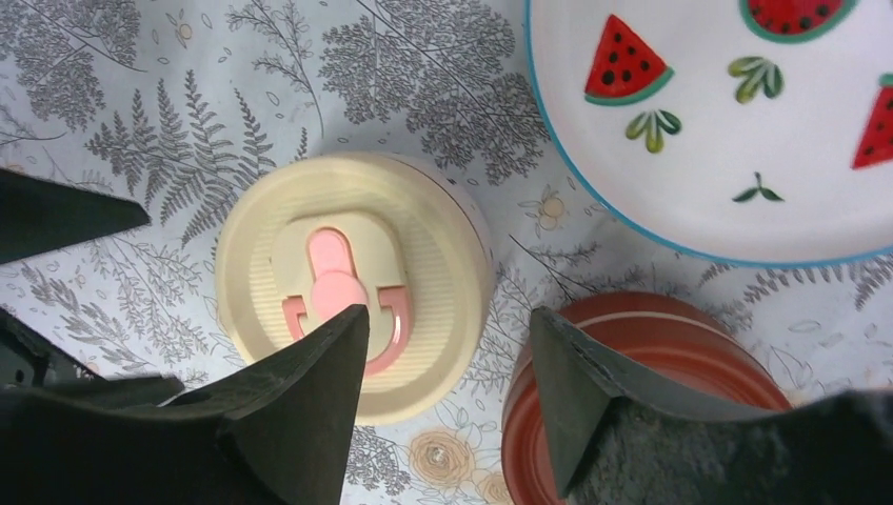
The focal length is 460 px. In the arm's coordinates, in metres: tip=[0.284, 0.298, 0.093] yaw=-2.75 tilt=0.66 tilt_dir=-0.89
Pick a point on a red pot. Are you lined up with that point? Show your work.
Red pot: pixel (646, 325)
Spot straight below the gripper: (464, 288)
Error right in the image ≈ 0.069 m
Error up in the image ≈ -0.014 m
Image right, in the arm's axes = (cos(yaw), sin(yaw)) = (cos(-2.75), sin(-2.75)) = (-0.924, -0.382)
Image up, in the arm's axes = (-sin(yaw), cos(yaw)) = (0.382, -0.924)
Move = error right × image right + error up × image up = 0.069 × (-0.924, -0.382) + (-0.014) × (0.382, -0.924) = (-0.069, -0.013) m
New position = tip + move = (0.284, 0.298) + (-0.069, -0.013) = (0.215, 0.285) m
Length of the move = √((-0.069)² + (-0.013)²) = 0.070 m
Lined up (within 0.02 m)? 0.070 ≥ 0.02, so no
